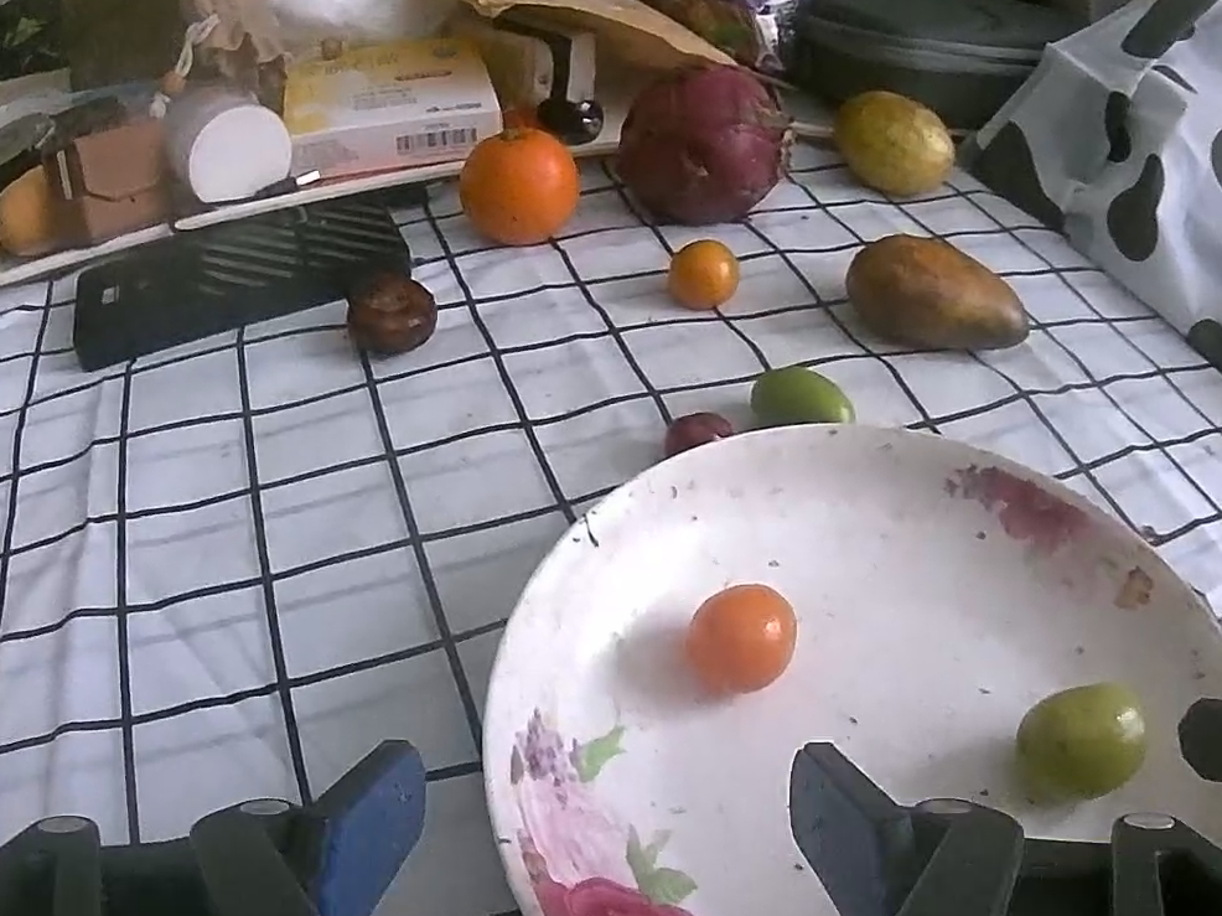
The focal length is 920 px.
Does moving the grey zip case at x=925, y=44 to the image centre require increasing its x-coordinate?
No.
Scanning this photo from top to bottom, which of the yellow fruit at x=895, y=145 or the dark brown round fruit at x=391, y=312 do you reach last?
The dark brown round fruit.
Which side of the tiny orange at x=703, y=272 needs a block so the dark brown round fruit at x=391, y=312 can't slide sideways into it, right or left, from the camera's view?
Left.
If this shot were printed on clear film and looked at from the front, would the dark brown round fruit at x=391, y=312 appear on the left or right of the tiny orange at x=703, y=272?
Left.
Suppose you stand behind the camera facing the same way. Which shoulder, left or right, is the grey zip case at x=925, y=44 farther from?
Left.
